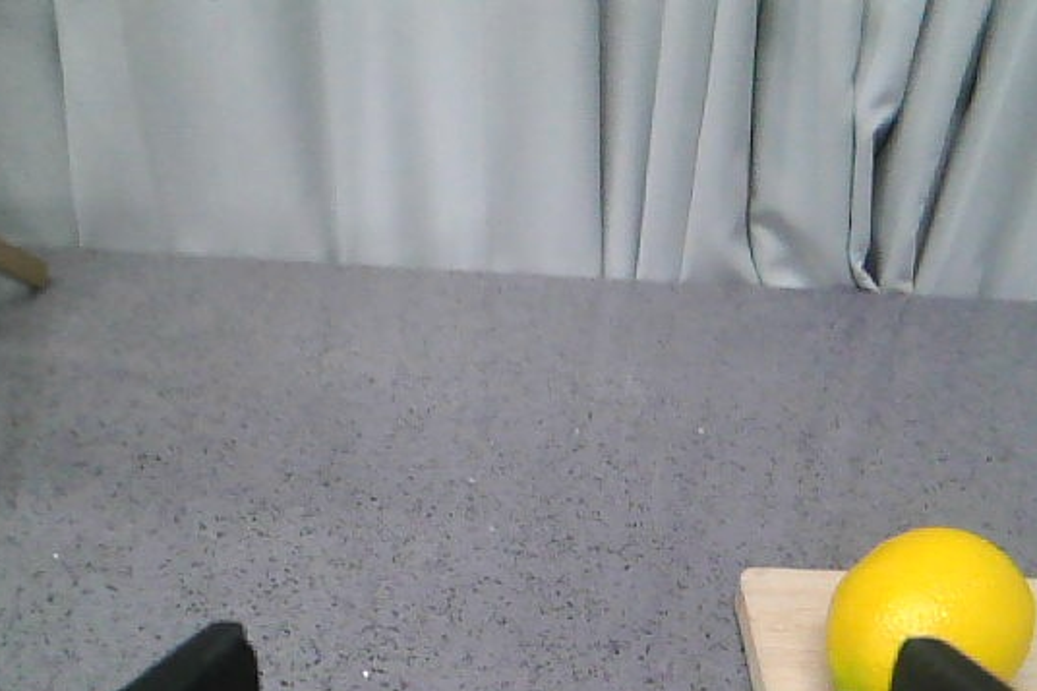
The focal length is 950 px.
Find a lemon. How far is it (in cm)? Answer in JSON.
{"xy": [937, 581], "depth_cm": 34.1}
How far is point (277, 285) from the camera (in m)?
0.664
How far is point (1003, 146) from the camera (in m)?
0.652
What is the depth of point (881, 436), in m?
0.559
